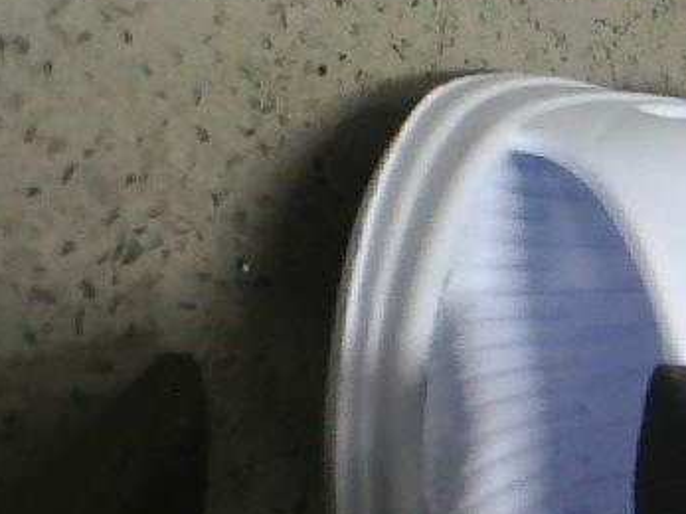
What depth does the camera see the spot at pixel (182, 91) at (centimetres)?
14.0

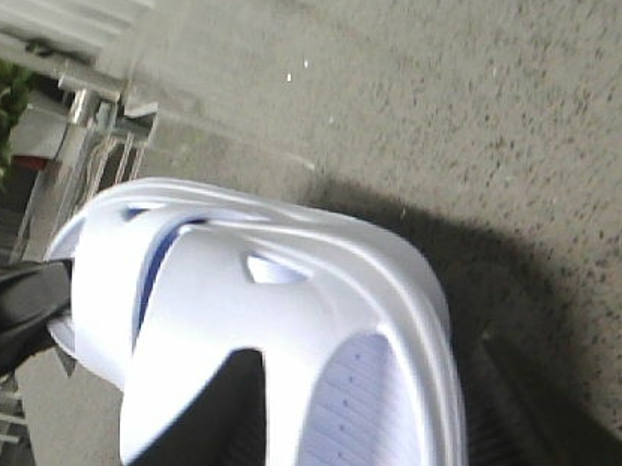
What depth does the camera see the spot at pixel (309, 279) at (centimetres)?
24.1

